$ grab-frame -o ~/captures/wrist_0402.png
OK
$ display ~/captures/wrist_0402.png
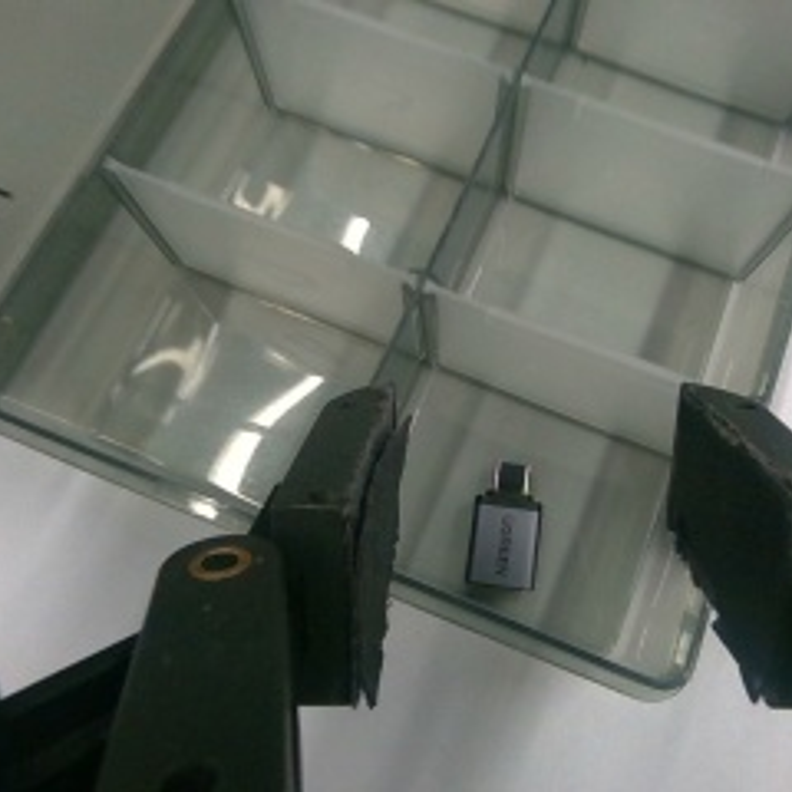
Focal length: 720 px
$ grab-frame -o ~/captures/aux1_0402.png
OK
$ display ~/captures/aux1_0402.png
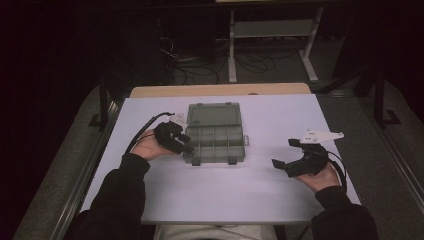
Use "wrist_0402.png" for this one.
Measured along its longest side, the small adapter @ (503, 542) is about 2.7 cm.
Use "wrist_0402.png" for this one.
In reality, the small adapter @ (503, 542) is 1.4 cm wide.
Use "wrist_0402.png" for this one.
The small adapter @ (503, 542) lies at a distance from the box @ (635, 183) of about 8.3 cm.
